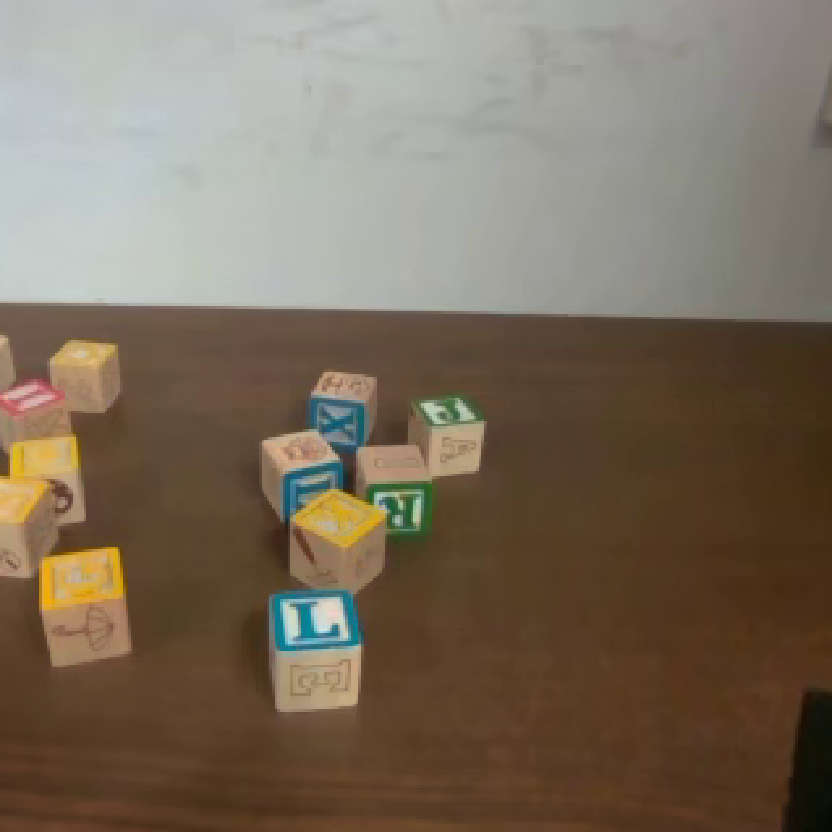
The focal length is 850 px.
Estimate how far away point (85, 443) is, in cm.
47.1
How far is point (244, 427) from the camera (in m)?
0.488
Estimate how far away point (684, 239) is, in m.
0.609
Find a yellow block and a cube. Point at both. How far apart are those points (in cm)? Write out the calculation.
Yellow block: pixel (82, 579), depth ≈ 32.5 cm
Cube: pixel (312, 616), depth ≈ 30.9 cm
Difference in the image plane ≈ 8.9 cm
Depth difference = 32.5 - 30.9 = 1.6 cm
Straight-line distance = √(difference in the image plane² + depth difference²) = √(8.9² + 1.6²) = 9.0 cm
